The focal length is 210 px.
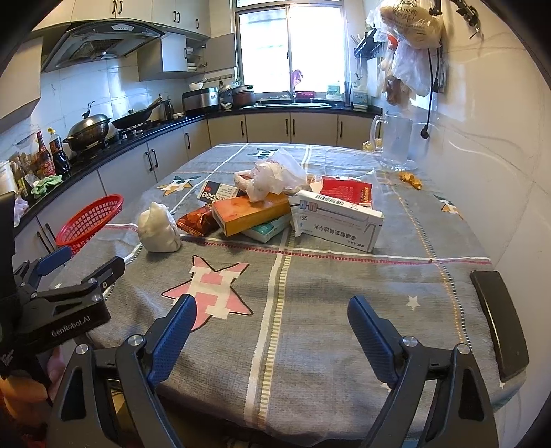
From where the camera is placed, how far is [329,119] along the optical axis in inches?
54.19

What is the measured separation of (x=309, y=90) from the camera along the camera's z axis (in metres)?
1.716

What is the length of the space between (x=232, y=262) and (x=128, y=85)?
196.0cm

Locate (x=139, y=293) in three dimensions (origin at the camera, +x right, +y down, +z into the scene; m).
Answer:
(-0.147, 0.062, 0.195)

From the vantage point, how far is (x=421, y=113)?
2.013ft

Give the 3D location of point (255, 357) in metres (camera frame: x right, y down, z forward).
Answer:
(-0.013, 0.097, 0.151)

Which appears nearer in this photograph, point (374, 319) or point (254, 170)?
point (374, 319)

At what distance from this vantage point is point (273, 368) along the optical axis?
14.2 centimetres

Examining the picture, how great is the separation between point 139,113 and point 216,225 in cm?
136.2

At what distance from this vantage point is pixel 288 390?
12.7cm

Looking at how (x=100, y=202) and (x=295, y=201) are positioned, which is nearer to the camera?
(x=295, y=201)

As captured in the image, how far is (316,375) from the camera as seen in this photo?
0.135 metres

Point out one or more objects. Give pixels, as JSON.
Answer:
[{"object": "black phone", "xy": [499, 321]}]

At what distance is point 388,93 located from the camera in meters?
0.849

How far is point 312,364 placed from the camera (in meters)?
0.144

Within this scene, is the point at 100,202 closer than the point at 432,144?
Yes

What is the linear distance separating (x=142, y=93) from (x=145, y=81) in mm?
127

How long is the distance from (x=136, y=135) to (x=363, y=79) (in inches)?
73.91
